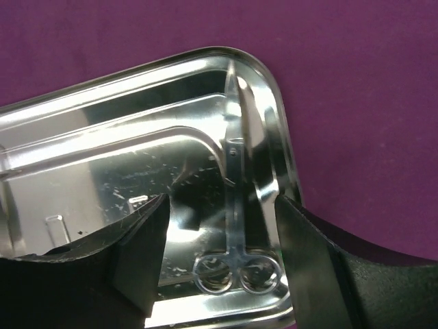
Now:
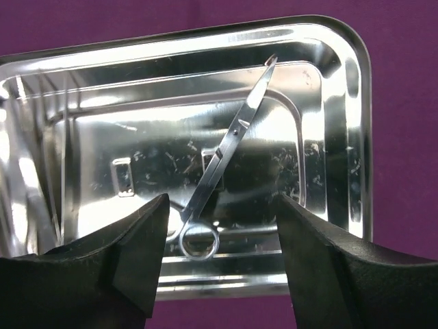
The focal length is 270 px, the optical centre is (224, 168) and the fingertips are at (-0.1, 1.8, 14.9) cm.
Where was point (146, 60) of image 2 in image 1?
[62, 114]
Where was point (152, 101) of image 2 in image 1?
[71, 155]
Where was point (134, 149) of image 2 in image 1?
[63, 205]
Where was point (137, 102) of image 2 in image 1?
[57, 158]
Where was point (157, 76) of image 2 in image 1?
[75, 128]
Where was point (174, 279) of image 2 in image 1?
out of view
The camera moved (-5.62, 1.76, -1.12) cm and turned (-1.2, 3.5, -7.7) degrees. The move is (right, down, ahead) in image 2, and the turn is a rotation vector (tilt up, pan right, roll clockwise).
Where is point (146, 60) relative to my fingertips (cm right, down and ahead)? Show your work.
Match in image 1: (62, 114)
Lens distortion: small
With the camera's turn undone = (62, 114) rotated by (1.2, -3.5, 7.7) degrees = (47, 83)
Shift in x = 47 - 146 = -99 px
Pixels from centre = 47 - 224 = -177 px
Depth = (focal length * move right - pixels from centre * move ahead) / shift = (270 * (-5.62) - (-177) * (-1.12)) / (-99) = (-1517.4 - 198.24) / (-99) = -1715.64 / (-99) = 17.3 cm
Right of the camera = (x - centre x) * depth / focal length = (146 - 224) * 17.3 / 270 = -5.0 cm
Down from the camera = (y - centre y) * depth / focal length = (60 - 168) * 17.3 / 270 = -6.9 cm
Offset = (right, down, depth) - fingertips = (-5.0, -6.9, 17.3) - (-0.1, 1.8, 14.9) = (-4.9, -8.7, 2.4) cm
Between the fingers? no
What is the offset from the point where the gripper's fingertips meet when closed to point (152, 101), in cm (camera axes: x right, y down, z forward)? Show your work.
Match in image 1: (71, 155)
Lens distortion: small
With the camera's turn undone = (71, 155) rotated by (1.2, -3.5, 7.7) degrees = (52, 126)
Shift in x = 52 - 152 = -100 px
Pixels from centre = 52 - 224 = -172 px
Depth = (focal length * move right - pixels from centre * move ahead) / shift = (270 * (-5.62) - (-172) * (-1.12)) / (-100) = (-1517.4 - 192.64) / (-100) = -1710.04 / (-100) = 17.1 cm
Right of the camera = (x - centre x) * depth / focal length = (152 - 224) * 17.1 / 270 = -4.6 cm
Down from the camera = (y - centre y) * depth / focal length = (101 - 168) * 17.1 / 270 = -4.2 cm
Offset = (right, down, depth) - fingertips = (-4.6, -4.2, 17.1) - (-0.1, 1.8, 14.9) = (-4.5, -6.0, 2.2) cm
Between the fingers? no
